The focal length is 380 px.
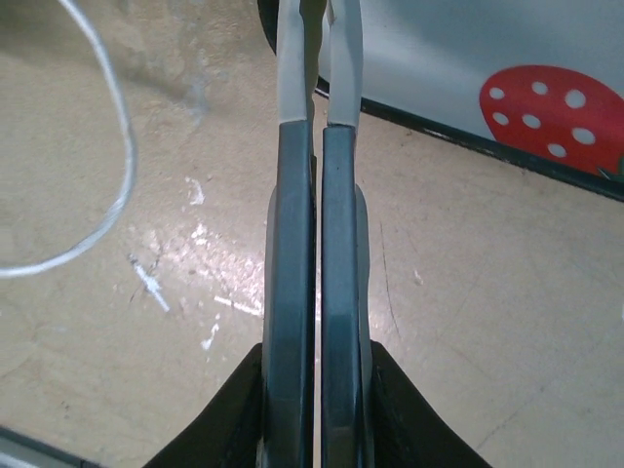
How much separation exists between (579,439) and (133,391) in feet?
0.843

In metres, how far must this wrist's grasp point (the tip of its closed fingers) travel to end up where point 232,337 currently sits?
0.131

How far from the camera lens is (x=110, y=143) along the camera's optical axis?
0.630ft

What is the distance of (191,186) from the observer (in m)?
0.192

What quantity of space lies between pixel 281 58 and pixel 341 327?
61 mm

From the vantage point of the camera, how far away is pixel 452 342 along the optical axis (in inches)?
7.69

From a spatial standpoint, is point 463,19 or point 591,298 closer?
point 463,19

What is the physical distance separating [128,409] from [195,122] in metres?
0.187

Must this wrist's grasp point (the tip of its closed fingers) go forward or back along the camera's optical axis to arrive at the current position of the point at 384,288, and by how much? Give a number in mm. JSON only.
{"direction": "forward", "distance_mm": 97}

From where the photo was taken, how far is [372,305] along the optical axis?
19.6 cm

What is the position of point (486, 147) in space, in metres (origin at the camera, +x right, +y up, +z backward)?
(0.070, 0.034, -0.153)

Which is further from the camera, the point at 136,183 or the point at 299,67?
the point at 136,183

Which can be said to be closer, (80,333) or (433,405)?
(433,405)

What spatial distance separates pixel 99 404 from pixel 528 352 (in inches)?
10.14

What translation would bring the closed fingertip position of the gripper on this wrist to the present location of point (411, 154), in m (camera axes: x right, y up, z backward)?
(0.043, 0.067, -0.076)

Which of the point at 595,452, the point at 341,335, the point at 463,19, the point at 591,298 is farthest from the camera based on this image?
the point at 595,452

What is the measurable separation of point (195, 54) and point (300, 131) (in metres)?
0.119

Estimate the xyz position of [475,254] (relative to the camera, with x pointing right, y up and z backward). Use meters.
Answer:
(0.077, -0.011, -0.181)

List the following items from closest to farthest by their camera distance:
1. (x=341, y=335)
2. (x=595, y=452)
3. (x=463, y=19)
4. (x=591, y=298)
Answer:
(x=341, y=335)
(x=463, y=19)
(x=591, y=298)
(x=595, y=452)

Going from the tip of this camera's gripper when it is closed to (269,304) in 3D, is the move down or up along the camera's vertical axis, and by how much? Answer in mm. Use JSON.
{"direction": "up", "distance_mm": 18}

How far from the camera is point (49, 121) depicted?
0.635 feet

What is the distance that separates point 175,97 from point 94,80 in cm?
4.2

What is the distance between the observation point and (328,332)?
0.243 feet

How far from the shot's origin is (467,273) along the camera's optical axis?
18.4 centimetres

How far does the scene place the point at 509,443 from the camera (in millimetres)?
208

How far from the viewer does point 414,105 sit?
162mm

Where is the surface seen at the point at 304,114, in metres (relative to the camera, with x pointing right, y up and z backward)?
(-0.002, 0.026, -0.084)
